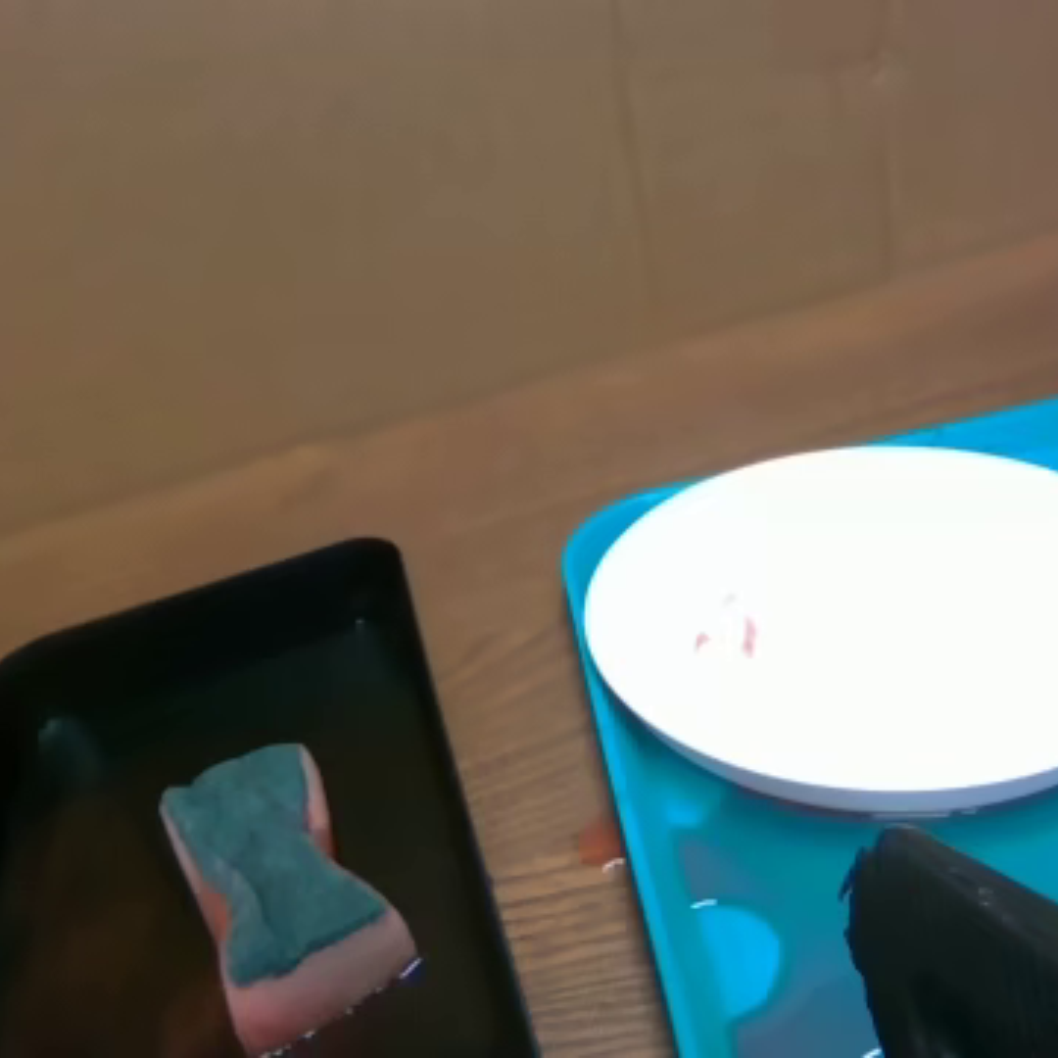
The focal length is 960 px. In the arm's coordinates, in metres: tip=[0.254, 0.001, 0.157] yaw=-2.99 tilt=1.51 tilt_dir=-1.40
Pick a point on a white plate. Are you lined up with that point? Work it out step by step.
White plate: pixel (897, 621)
Going straight down, the gripper lands: below the image
Error right in the image ≈ 0.138 m
Error up in the image ≈ 0.208 m
Image right, in the arm's axes = (cos(yaw), sin(yaw)) = (cos(-2.99), sin(-2.99)) = (-0.989, -0.151)
Image up, in the arm's axes = (-sin(yaw), cos(yaw)) = (0.151, -0.989)
Move = error right × image right + error up × image up = 0.138 × (-0.989, -0.151) + 0.208 × (0.151, -0.989) = (-0.105, -0.227) m
Target = tip + move = (0.254, 0.001) + (-0.105, -0.227) = (0.149, -0.226) m
Length of the move = √((-0.105)² + (-0.227)²) = 0.250 m
Lined up (within 0.02 m)? 0.250 ≥ 0.02, so no
